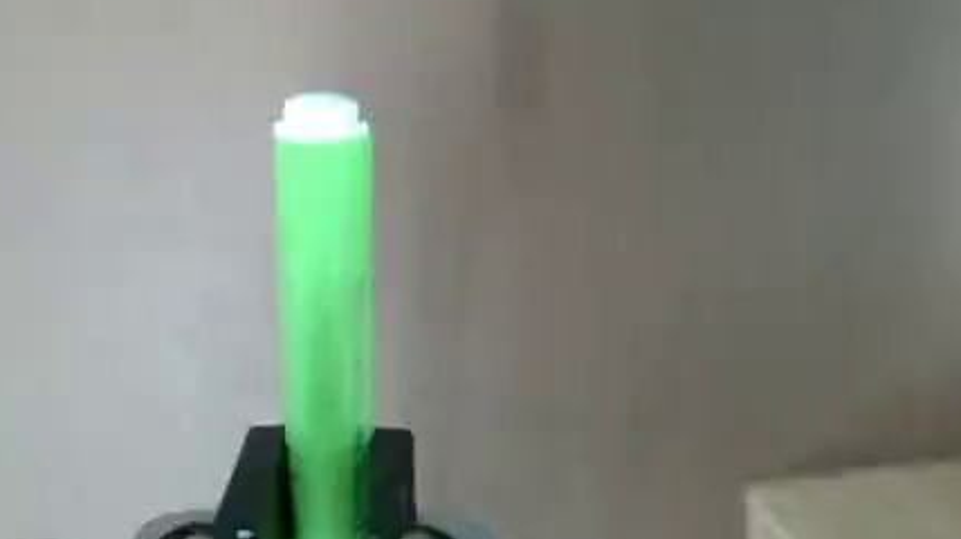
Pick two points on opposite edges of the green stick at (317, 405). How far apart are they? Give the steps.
Physical size ≈ 1.5 cm
Opposite edges: (284, 405), (371, 405)
Size in the image = 371 − 284 = 87 px
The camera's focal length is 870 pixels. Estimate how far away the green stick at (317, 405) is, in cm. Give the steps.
Depth = focal length × physical size / size in the image = 870 × 1.5 / 87 = 15.0 cm
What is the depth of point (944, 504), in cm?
32.3
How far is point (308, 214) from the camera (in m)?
0.14
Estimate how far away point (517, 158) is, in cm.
34.1
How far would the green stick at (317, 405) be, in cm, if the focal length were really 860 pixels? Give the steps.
Depth = focal length × physical size / size in the image = 860 × 1.5 / 87 = 14.8 cm
